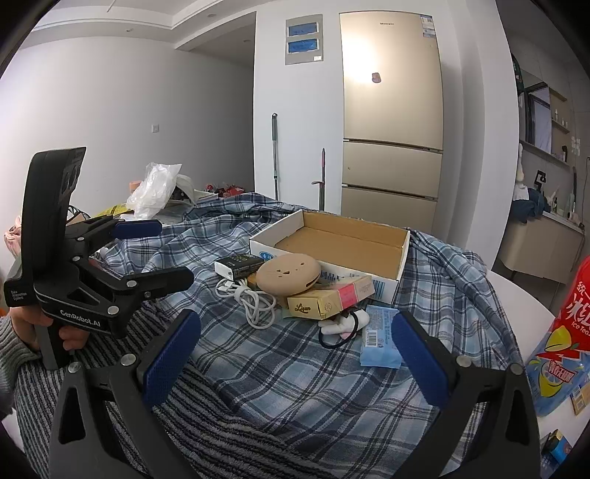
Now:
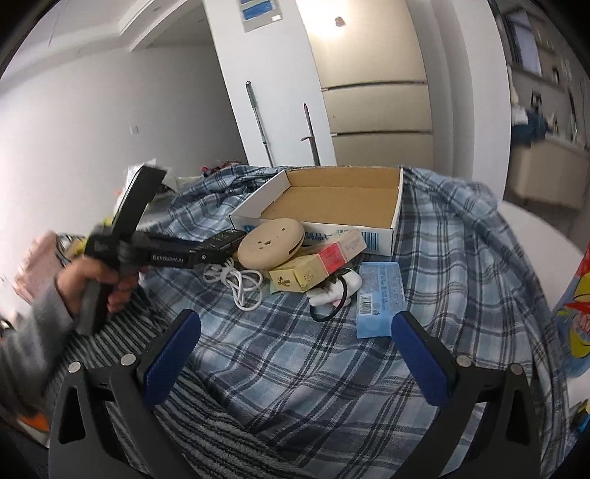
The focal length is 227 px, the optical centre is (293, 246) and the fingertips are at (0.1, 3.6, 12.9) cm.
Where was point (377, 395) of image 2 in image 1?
[377, 412]
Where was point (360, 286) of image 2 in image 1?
[367, 323]
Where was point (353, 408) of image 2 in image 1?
[357, 422]
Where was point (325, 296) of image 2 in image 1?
[336, 327]
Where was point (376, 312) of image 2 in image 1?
[380, 345]
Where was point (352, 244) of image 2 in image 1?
[364, 288]
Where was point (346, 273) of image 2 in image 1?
[356, 311]
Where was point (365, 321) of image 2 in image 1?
[370, 351]
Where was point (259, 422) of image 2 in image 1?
[270, 428]
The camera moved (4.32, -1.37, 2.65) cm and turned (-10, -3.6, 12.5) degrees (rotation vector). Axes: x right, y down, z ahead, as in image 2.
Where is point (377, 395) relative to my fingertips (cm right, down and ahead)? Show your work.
Match in image 1: (377, 412)
Lens distortion: too large to triangulate
Estimated depth ≈ 12.5 cm
Right of the camera ≈ 5.8 cm
Down from the camera ≈ 10.4 cm
Offset = (right, down, depth) - fingertips = (5.8, 10.4, 12.5) - (0.1, 3.6, 12.9) = (5.7, 6.8, -0.4) cm
Between the fingers? no
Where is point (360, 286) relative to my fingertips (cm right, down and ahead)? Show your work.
Match in image 1: (367, 323)
Lens distortion: too large to triangulate
Estimated depth ≈ 19.7 cm
Right of the camera ≈ 6.0 cm
Down from the camera ≈ 3.7 cm
Offset = (right, down, depth) - fingertips = (6.0, 3.7, 19.7) - (0.1, 3.6, 12.9) = (5.9, 0.1, 6.8) cm
Between the fingers? no
